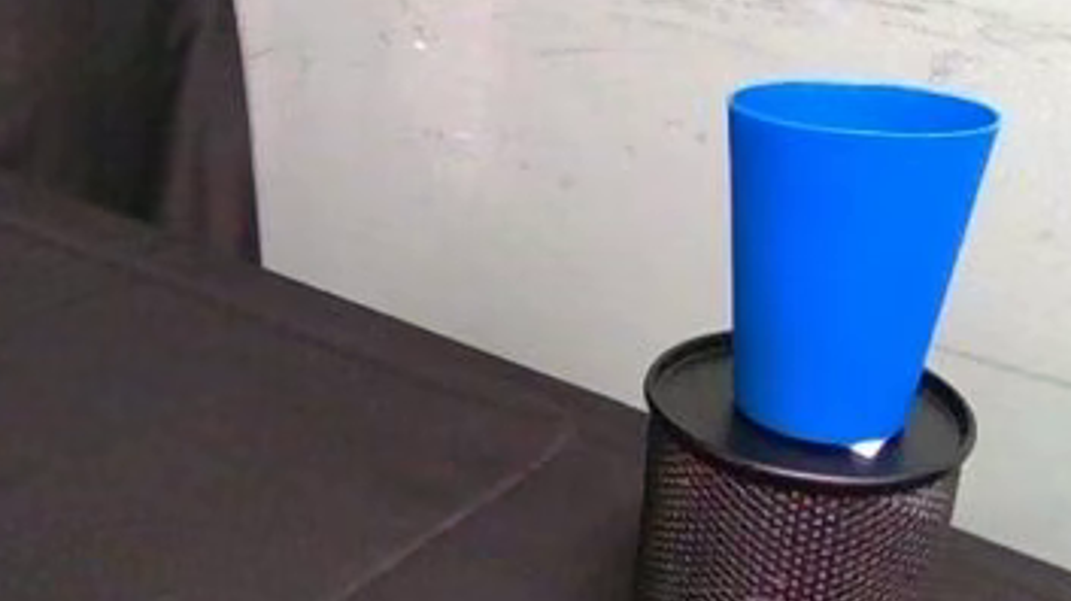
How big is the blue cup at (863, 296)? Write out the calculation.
Actual size ≈ 9.5 cm
Edge pixels: (863, 86), (863, 444)
Size in pixels = 444 − 86 = 358 px
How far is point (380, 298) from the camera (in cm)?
105.0
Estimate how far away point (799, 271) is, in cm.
28.5
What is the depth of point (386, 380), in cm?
54.8
